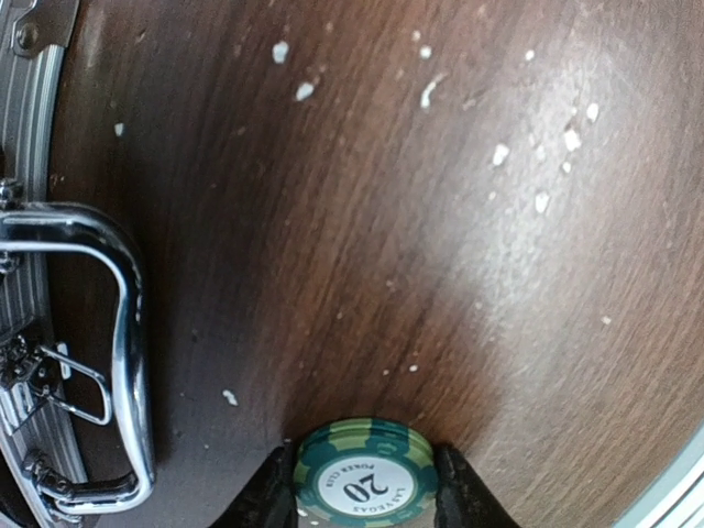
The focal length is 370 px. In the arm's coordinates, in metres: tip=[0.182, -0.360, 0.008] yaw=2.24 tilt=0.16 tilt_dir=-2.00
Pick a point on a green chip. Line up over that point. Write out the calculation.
Green chip: at (363, 473)
Going straight down, the gripper lands at: (365, 467)
Offset right in the picture ≈ 0.000 m
Offset up in the picture ≈ 0.006 m
Picture right, in the arm's axes = (cos(yaw), sin(yaw)) = (cos(2.24), sin(2.24)) = (-0.620, 0.784)
Picture up, in the arm's axes = (-sin(yaw), cos(yaw)) = (-0.784, -0.620)
Move = offset right * picture right + offset up * picture up = 0.000 * (-0.620, 0.784) + 0.006 * (-0.784, -0.620) = (-0.005, -0.004) m
Goal = tip + move = (0.182, -0.360) + (-0.005, -0.004) = (0.177, -0.364) m
Length of the move = sqrt((-0.005)^2 + (-0.004)^2) = 0.006 m
Lined up before the move (within 0.02 m)? 0.006 < 0.02, so yes
